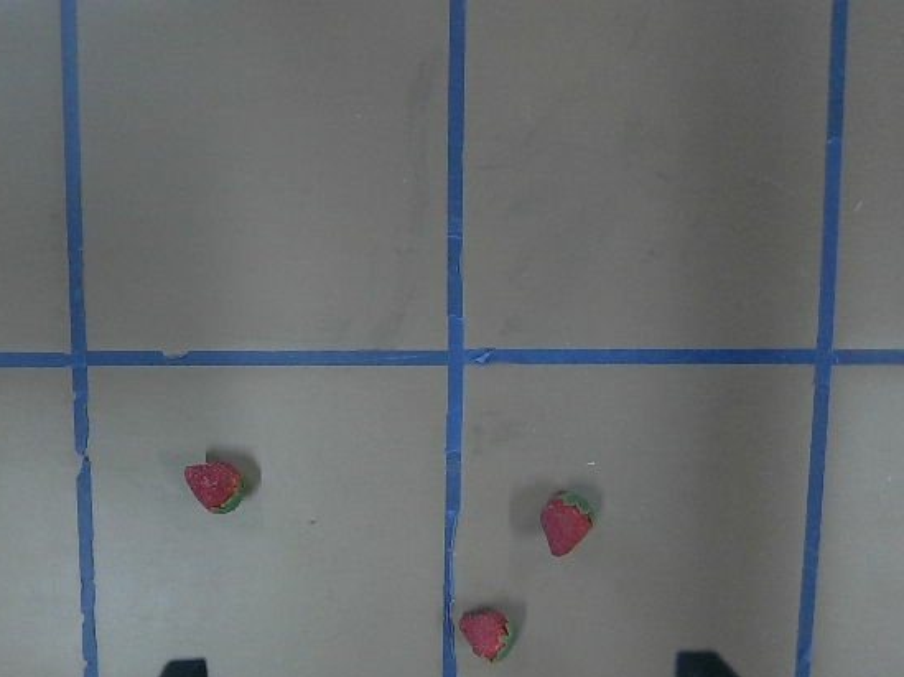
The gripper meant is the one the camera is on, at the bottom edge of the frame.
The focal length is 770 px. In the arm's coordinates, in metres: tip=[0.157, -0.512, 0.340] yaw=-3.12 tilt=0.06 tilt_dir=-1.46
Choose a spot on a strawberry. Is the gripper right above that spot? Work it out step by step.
Strawberry: pixel (218, 485)
Going straight down, the gripper lands at: (406, 464)
Error right in the picture: about -0.119 m
Error up in the picture: about -0.007 m
Picture right, in the arm's axes = (cos(yaw), sin(yaw)) = (cos(-3.12), sin(-3.12)) = (-1.000, -0.022)
Picture up, in the arm's axes = (-sin(yaw), cos(yaw)) = (0.022, -1.000)
Move = error right * picture right + error up * picture up = -0.119 * (-1.000, -0.022) + (-0.007) * (0.022, -1.000) = (0.119, 0.010) m
New position = tip + move = (0.157, -0.512) + (0.119, 0.010) = (0.276, -0.502) m
Length of the move = sqrt(0.119^2 + 0.010^2) = 0.119 m
Lined up (within 0.02 m)? 0.119 >= 0.02, so no
